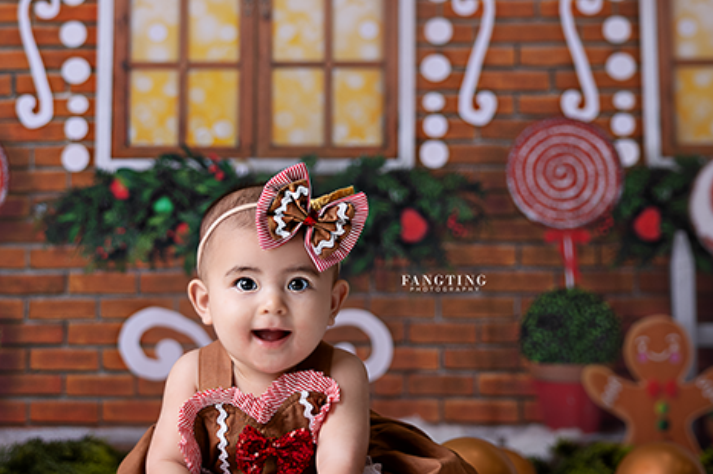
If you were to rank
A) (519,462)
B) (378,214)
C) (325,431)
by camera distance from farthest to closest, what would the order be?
(378,214), (519,462), (325,431)

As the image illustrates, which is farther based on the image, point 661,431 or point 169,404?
point 661,431

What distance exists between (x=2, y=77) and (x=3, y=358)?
3.10 ft

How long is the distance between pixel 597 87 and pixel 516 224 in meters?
0.54

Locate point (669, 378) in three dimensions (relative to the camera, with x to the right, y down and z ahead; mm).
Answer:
(992, 450, 3424)

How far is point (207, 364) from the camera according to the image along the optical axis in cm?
201

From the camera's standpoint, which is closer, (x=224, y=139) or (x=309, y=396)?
(x=309, y=396)

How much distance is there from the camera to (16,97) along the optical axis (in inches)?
135

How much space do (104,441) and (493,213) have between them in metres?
1.48

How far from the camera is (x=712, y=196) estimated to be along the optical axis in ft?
11.6

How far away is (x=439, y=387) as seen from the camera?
137 inches

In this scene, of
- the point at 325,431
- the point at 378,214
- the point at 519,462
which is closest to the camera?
the point at 325,431

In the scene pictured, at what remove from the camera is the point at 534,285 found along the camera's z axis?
3.52 m

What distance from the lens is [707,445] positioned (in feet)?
11.5

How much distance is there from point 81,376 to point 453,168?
4.66 feet

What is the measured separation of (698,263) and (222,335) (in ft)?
7.06

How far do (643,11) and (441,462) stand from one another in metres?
2.18

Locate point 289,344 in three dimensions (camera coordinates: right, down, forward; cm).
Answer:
(-12, 19, 188)

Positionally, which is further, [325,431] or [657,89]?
[657,89]

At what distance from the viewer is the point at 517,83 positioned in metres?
3.59

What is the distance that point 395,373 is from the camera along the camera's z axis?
11.4ft

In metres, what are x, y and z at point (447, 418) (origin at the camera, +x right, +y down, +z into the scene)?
(0.30, 0.60, 3.48)

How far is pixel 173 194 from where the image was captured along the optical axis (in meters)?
3.37
